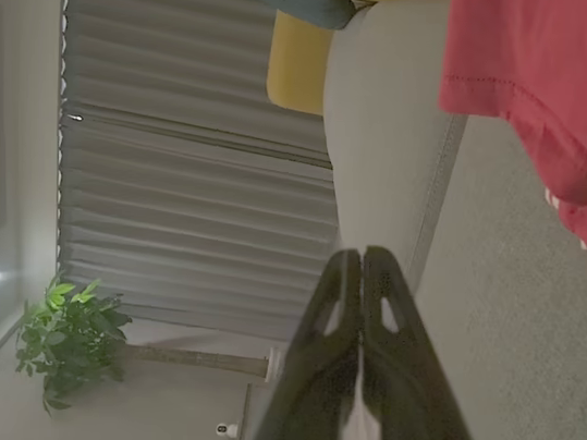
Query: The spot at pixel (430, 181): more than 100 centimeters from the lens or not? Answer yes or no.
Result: no
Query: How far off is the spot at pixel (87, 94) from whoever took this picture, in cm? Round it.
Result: approximately 393 centimeters
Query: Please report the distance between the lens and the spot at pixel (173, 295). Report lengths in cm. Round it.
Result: approximately 447 centimeters
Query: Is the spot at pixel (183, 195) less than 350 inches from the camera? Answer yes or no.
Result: yes
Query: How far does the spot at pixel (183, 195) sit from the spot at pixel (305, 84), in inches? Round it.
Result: approximately 64 inches
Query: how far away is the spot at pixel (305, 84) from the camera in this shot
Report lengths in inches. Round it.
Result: approximately 115 inches
